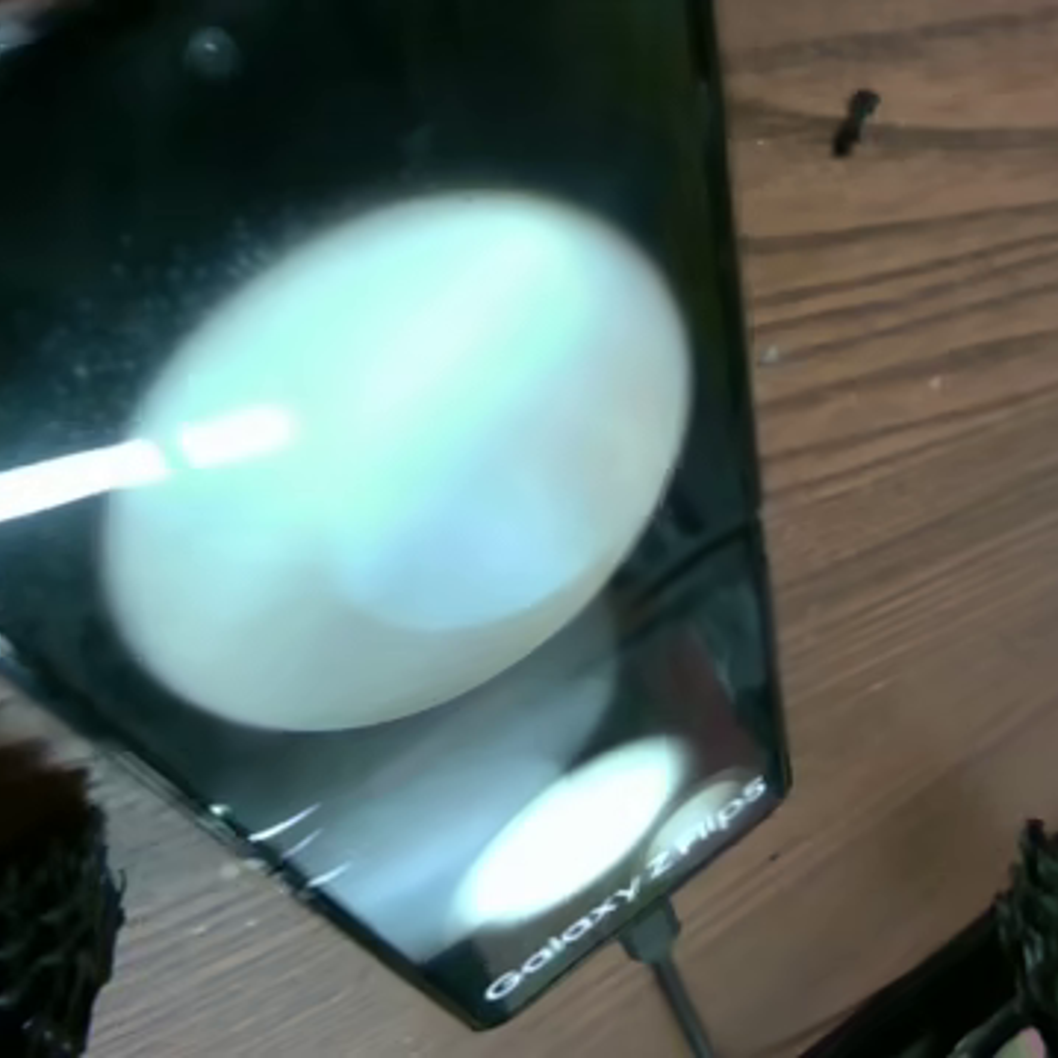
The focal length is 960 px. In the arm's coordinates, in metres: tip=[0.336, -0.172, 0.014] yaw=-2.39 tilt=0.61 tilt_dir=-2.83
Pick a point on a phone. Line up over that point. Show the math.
Phone: pixel (363, 499)
Spot straight below the gripper: (453, 711)
Gap right in the picture ≈ -0.006 m
Gap up in the picture ≈ 0.033 m
Picture right, in the arm's axes = (cos(yaw), sin(yaw)) = (cos(-2.39), sin(-2.39)) = (-0.731, -0.683)
Picture up, in the arm's axes = (-sin(yaw), cos(yaw)) = (0.683, -0.731)
Move = gap right × picture right + gap up × picture up = -0.006 × (-0.731, -0.683) + 0.033 × (0.683, -0.731) = (0.027, -0.020) m
Goal = tip + move = (0.336, -0.172) + (0.027, -0.020) = (0.363, -0.192) m
Length of the move = √(0.027² + (-0.020)²) = 0.034 m
Lined up already (within 0.02 m)? 0.034 ≥ 0.02, so no
